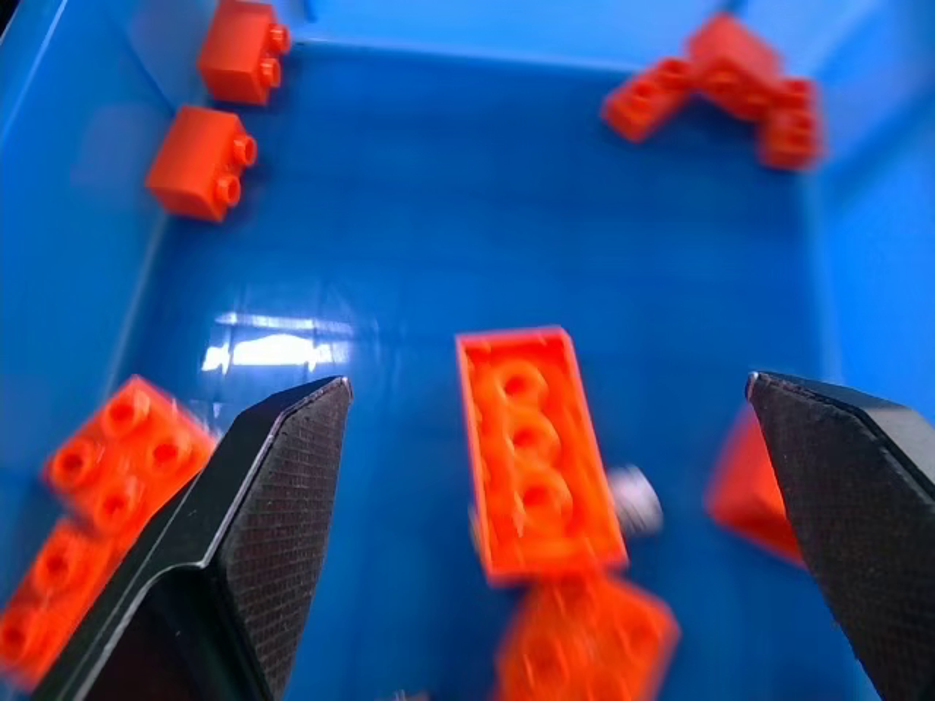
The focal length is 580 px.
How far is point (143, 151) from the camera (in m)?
0.184
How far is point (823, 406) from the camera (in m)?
0.080
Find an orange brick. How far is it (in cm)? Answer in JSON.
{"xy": [547, 522], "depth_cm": 13.4}
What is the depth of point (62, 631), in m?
0.126
